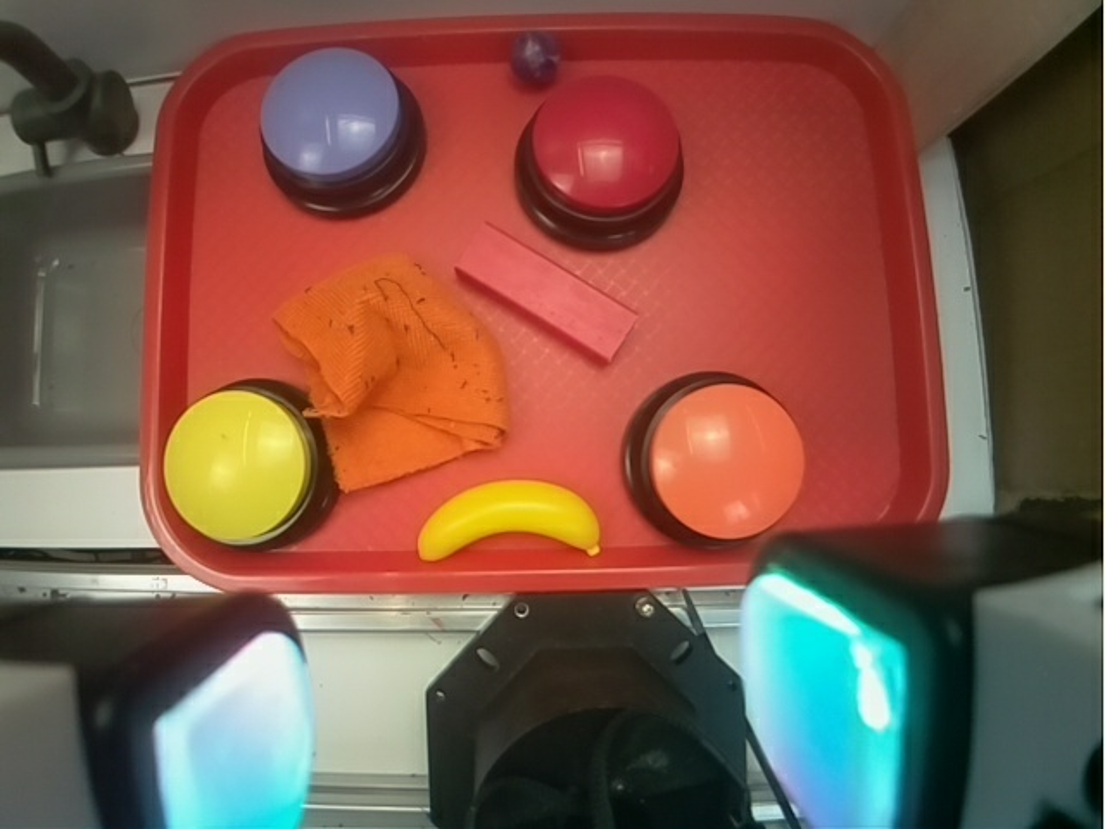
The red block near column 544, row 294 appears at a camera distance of 29 cm.
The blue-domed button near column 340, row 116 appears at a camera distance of 28 cm.
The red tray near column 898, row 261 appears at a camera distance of 31 cm.
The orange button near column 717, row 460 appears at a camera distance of 27 cm.
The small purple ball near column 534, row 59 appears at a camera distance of 30 cm.
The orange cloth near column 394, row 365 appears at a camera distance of 27 cm.
